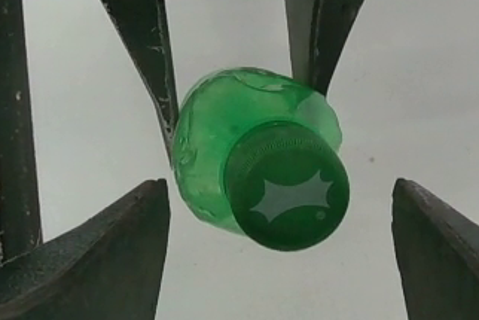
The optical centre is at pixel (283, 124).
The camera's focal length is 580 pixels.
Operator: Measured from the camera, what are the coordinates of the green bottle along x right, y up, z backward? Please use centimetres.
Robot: (-0.6, -1.1, -14.1)
